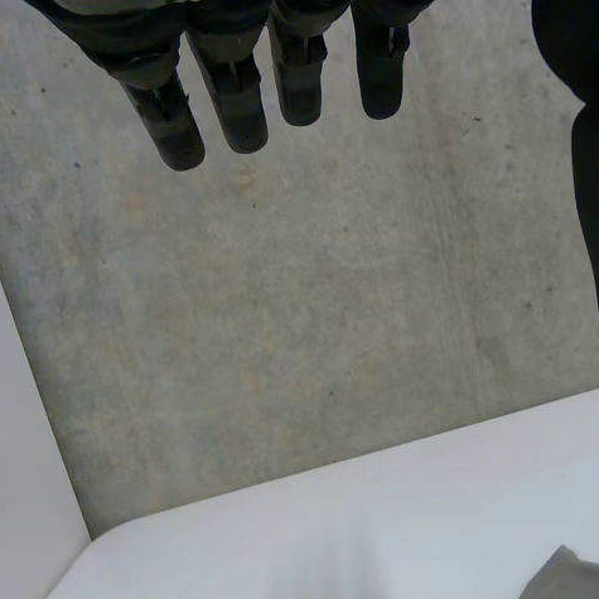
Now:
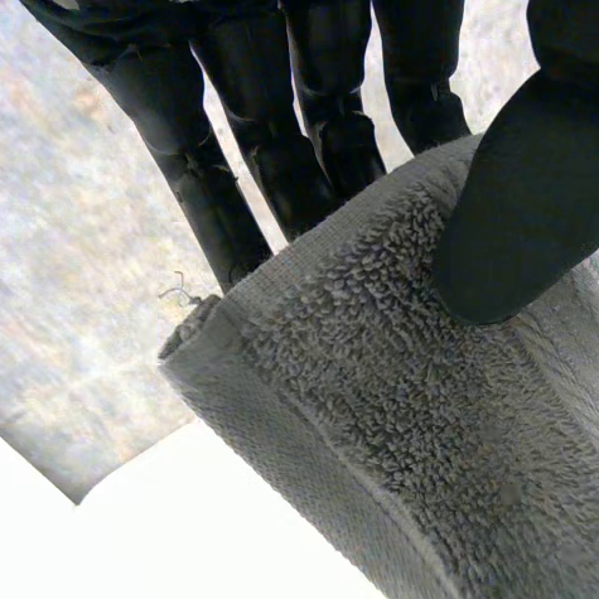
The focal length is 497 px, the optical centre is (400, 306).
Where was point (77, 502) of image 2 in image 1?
[93, 537]
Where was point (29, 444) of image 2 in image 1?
[78, 462]
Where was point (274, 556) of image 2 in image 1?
out of view
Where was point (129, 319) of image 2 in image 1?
[207, 373]
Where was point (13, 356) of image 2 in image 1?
[100, 376]
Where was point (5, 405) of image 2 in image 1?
[74, 417]
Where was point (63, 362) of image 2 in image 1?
[137, 394]
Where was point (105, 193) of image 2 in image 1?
[230, 256]
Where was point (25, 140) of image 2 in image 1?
[185, 199]
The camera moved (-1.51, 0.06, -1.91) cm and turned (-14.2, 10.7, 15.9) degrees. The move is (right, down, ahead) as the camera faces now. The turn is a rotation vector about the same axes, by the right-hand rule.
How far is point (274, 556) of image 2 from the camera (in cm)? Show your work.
Match in image 1: out of view, so can't triangulate
Depth ≈ 43.6 cm
